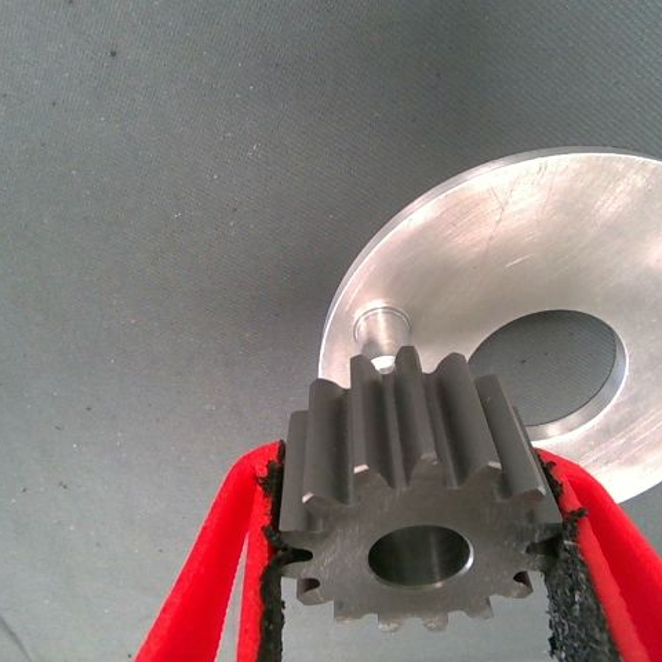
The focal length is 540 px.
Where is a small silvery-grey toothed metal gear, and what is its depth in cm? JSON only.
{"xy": [419, 504], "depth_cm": 7.2}
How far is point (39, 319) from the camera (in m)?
0.155
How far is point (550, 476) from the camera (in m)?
0.079
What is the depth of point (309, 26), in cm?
11.7
